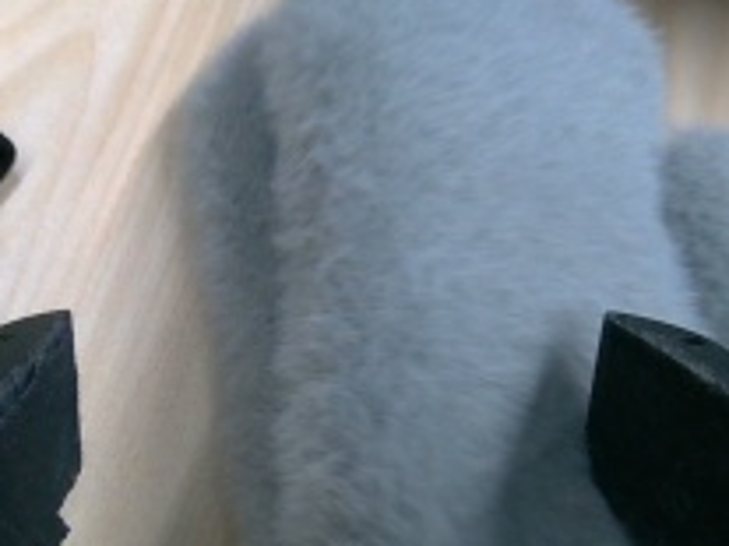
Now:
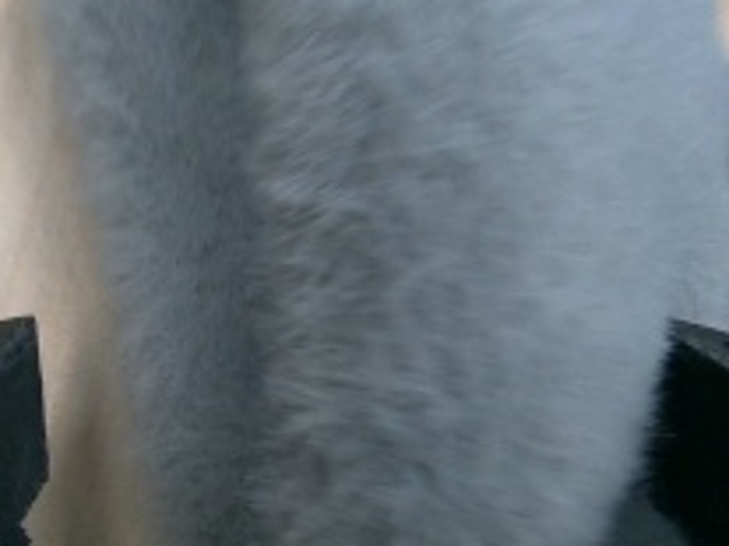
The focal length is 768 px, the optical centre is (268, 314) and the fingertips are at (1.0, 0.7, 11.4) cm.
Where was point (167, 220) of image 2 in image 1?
[252, 275]
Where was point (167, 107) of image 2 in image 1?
[257, 204]
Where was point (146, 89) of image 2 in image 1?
[245, 193]
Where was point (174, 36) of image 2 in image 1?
[276, 159]
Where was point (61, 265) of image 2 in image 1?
[182, 310]
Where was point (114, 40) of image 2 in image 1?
[228, 162]
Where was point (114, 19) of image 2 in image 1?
[229, 149]
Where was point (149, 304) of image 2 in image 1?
[236, 332]
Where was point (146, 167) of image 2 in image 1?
[241, 242]
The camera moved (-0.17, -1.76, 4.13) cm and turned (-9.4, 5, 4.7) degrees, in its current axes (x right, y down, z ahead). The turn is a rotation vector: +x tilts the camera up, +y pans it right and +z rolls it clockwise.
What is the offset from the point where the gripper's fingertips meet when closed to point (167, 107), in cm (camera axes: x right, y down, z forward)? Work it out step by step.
Same point in image 1: (257, 204)
Lens distortion: small
With the camera's turn undone = (257, 204) rotated by (9.4, -5, -4.7) degrees = (173, 74)
Parallax in y = 74 − 107 = -33 px
Pixels from centre = 74 − 314 = -240 px
Depth = (focal length × move down − pixels from centre × move ahead) / parallax = (768 × (-1.76) − (-240) × 4.13) / (-33) = (-1351.68 − (-991.2)) / (-33) = -360.48 / (-33) = 10.9 cm
Right of the camera = (x − centre x) × depth / focal length = (167 − 268) × 10.9 / 768 = -1.4 cm
Down from the camera = (y − centre y) × depth / focal length = (107 − 314) × 10.9 / 768 = -2.9 cm
Offset = (right, down, depth) − fingertips = (-1.4, -2.9, 10.9) − (1.0, 0.7, 11.4) = (-2.4, -3.6, -0.5) cm
Is that point where the fingertips would close? no
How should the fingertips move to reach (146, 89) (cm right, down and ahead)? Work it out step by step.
Same point in image 1: (245, 193)
Lens distortion: small
With the camera's turn undone = (245, 193) rotated by (9.4, -5, -4.7) degrees = (159, 63)
Parallax in y = 63 − 89 = -26 px
Pixels from centre = 63 − 314 = -251 px
Depth = (focal length × move down − pixels from centre × move ahead) / parallax = (768 × (-1.76) − (-251) × 4.13) / (-26) = (-1351.68 − (-1036.63)) / (-26) = -315.05 / (-26) = 12.1 cm
Right of the camera = (x − centre x) × depth / focal length = (146 − 268) × 12.1 / 768 = -1.9 cm
Down from the camera = (y − centre y) × depth / focal length = (89 − 314) × 12.1 / 768 = -3.5 cm
Offset = (right, down, depth) − fingertips = (-1.9, -3.5, 12.1) − (1.0, 0.7, 11.4) = (-2.9, -4.2, 0.7) cm
Is that point where the fingertips would close? no
